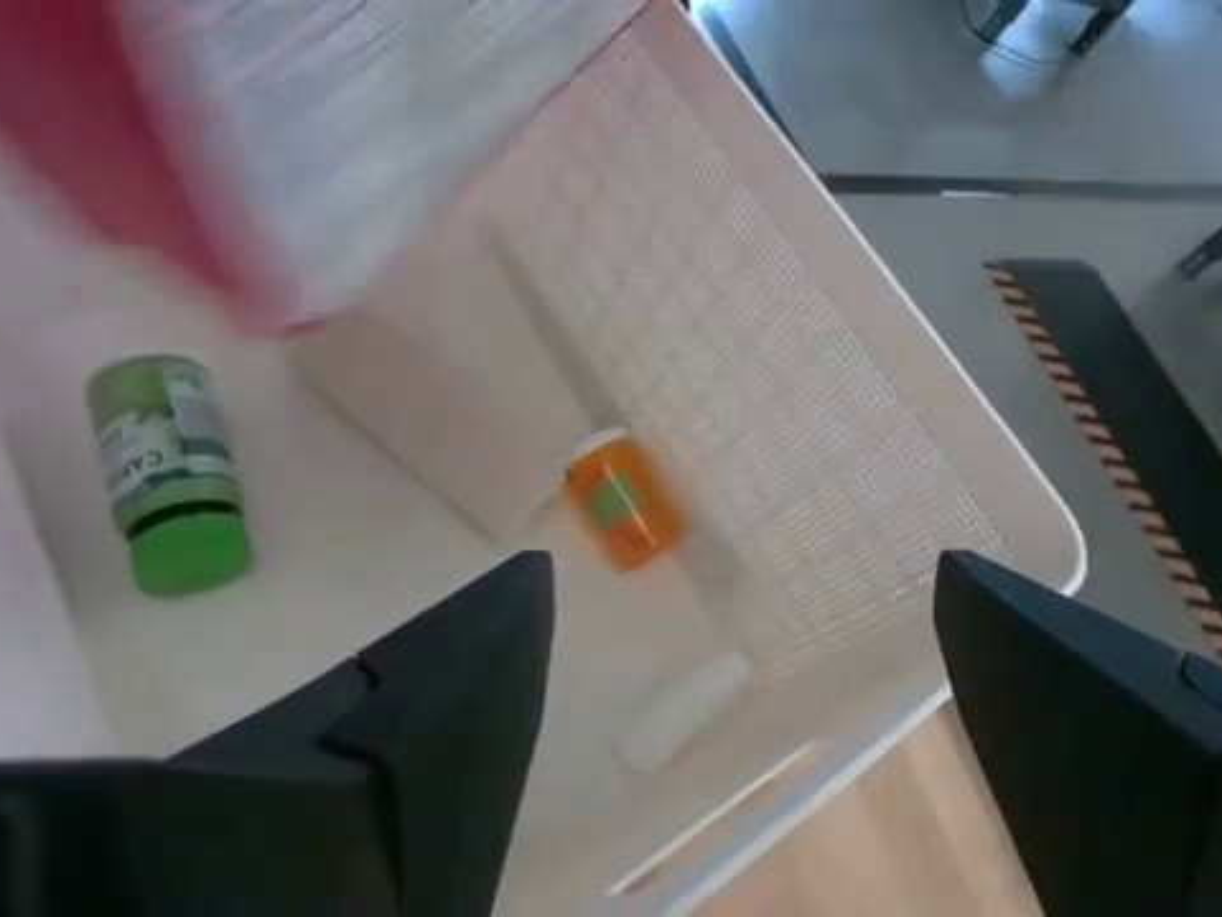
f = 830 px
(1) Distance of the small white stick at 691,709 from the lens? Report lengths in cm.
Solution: Roughly 41.3 centimetres.
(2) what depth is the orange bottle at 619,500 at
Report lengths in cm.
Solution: Around 43.4 centimetres.
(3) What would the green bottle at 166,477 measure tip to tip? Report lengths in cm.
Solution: It measures roughly 10.5 centimetres.
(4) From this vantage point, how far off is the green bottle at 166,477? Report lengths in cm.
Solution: Estimated at 33.6 centimetres.
